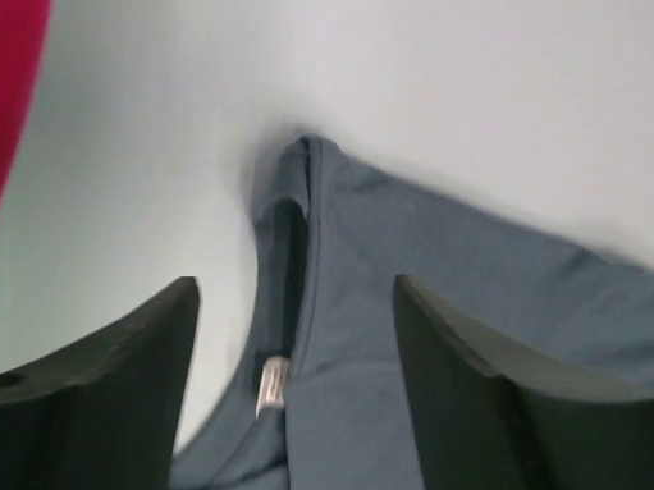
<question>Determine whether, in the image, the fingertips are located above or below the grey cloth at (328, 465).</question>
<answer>above</answer>
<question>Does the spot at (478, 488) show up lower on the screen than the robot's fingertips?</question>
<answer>yes</answer>
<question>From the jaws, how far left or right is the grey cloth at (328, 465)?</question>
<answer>15 mm to the right</answer>
